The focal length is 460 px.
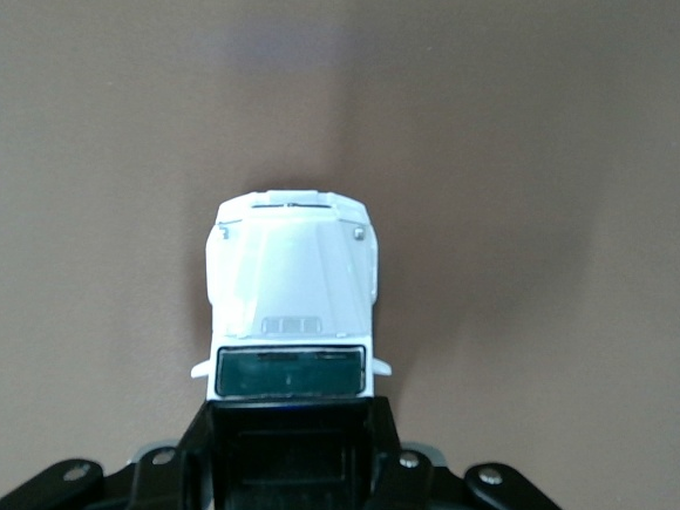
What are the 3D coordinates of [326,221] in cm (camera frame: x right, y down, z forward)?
(-0.4, -1.0, 13.3)

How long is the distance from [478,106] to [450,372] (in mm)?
97

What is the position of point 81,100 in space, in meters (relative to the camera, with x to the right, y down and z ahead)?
(-0.086, -0.052, 0.148)

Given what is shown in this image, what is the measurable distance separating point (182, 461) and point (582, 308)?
146mm

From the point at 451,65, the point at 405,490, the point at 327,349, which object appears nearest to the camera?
the point at 405,490

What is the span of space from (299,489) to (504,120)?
5.27 inches

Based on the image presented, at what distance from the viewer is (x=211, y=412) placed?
0.125 m

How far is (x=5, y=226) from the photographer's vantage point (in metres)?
0.155

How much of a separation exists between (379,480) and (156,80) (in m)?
0.137

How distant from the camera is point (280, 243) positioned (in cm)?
13.2

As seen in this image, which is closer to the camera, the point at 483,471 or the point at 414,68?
the point at 483,471

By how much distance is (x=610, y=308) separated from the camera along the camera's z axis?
0.171 m

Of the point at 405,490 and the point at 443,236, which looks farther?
the point at 443,236

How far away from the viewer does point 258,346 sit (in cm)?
13.0

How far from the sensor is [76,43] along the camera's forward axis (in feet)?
0.475

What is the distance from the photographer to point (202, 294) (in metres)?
0.162

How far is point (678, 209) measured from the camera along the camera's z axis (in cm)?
16.5

